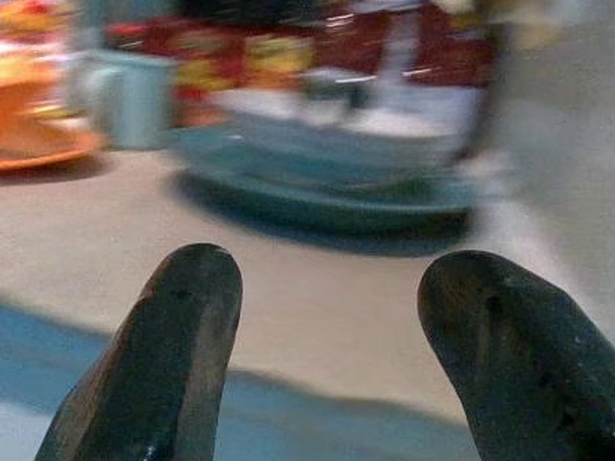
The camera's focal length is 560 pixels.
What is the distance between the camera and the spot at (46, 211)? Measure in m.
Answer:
roughly 0.293 metres
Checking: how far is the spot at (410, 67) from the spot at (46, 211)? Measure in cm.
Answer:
roughly 33.7 centimetres
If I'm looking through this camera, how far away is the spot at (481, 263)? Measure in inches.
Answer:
roughly 3.6 inches
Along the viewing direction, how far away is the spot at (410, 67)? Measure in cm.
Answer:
roughly 50.1 centimetres
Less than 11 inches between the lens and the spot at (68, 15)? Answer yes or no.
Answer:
no
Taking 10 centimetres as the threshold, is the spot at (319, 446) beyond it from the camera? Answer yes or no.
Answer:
yes
